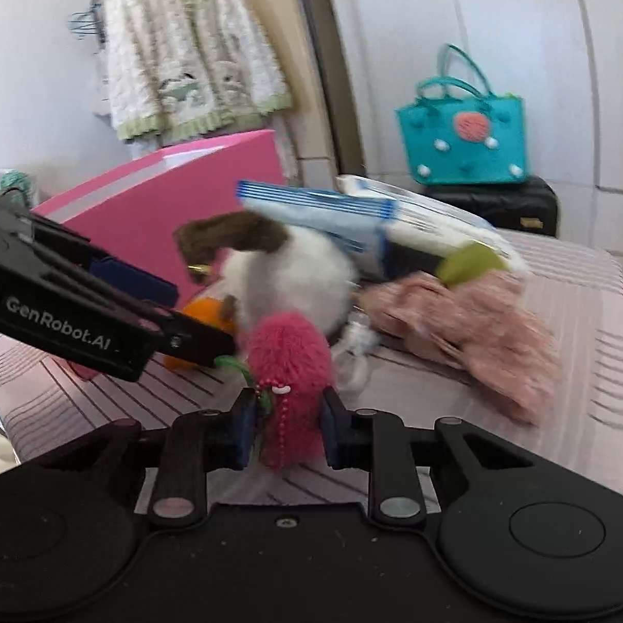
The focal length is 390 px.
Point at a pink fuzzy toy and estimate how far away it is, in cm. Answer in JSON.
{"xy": [288, 354], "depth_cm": 14.1}
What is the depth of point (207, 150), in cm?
45.7
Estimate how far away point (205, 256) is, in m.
0.160
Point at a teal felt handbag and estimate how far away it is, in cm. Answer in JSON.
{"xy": [457, 141], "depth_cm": 76.7}
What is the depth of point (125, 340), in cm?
11.0
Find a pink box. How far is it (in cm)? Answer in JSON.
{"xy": [131, 210], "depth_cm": 27.4}
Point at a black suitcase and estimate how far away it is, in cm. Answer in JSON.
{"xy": [528, 206], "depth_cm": 72.2}
